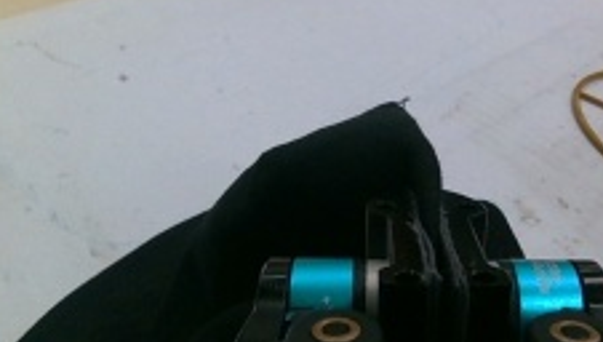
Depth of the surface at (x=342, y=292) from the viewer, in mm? The surface at (x=342, y=292) sits about 87mm away.
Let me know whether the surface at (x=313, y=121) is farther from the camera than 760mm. no
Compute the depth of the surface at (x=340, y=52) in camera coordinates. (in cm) Around 43.5cm.
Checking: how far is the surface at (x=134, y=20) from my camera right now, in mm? It's 425mm away.
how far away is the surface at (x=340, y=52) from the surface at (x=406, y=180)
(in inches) Straight line: 12.3in.
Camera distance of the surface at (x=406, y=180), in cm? Somewhere near 13.5cm.
